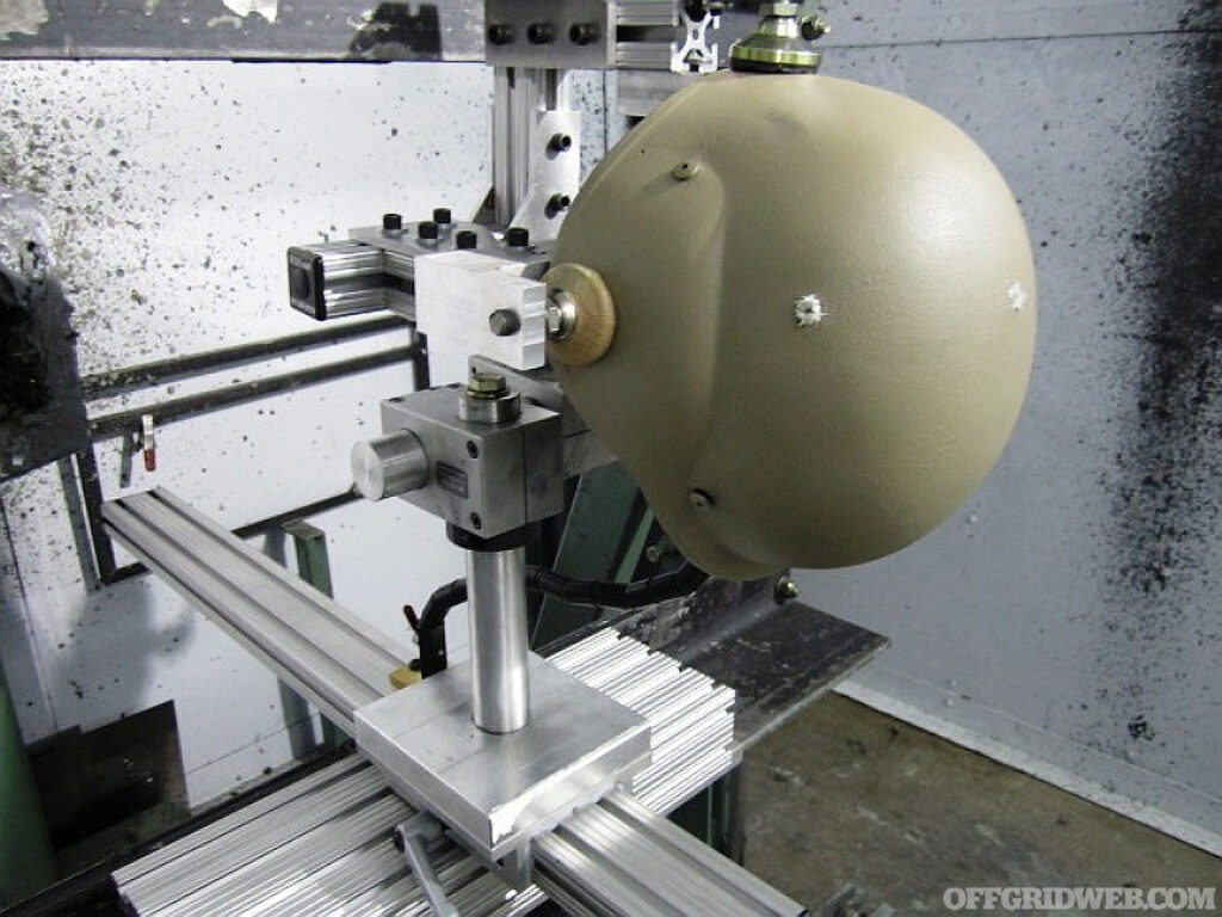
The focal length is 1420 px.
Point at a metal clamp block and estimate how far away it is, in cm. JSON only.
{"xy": [481, 461], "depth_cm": 73.6}
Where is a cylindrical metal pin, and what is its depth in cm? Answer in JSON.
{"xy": [499, 639], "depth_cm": 80.8}
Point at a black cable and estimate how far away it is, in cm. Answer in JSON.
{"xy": [555, 591], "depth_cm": 86.5}
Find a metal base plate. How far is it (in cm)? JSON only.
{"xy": [508, 762], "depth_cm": 79.8}
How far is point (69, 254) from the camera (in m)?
1.282
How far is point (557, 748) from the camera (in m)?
0.810
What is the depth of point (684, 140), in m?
0.678
